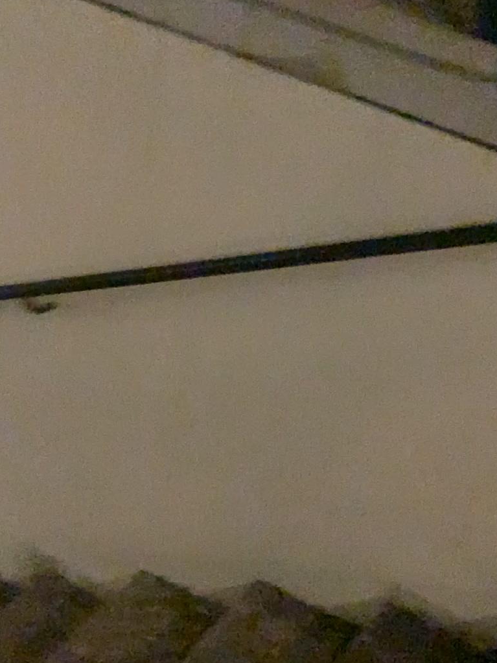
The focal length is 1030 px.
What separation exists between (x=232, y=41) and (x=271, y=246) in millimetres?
404

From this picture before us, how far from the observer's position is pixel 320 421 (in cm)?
219

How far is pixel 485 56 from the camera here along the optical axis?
1.65 m

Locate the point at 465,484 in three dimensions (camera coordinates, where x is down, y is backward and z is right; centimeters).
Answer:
(30, -204, 43)

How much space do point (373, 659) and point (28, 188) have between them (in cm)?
128

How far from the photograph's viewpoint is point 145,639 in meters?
2.45

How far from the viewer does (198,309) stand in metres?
2.24

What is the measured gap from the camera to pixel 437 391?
199 centimetres

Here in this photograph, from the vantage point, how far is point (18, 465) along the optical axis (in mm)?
2790

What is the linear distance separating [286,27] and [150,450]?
1104mm

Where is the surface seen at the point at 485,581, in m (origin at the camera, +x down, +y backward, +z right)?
(0.51, -2.11, 0.48)

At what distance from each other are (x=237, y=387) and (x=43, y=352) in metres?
0.58

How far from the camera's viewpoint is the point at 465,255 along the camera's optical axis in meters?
1.84

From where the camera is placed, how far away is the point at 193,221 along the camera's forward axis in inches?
84.1

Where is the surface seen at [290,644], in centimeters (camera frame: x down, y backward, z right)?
(69, -229, 9)

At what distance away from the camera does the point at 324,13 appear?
1.75 m
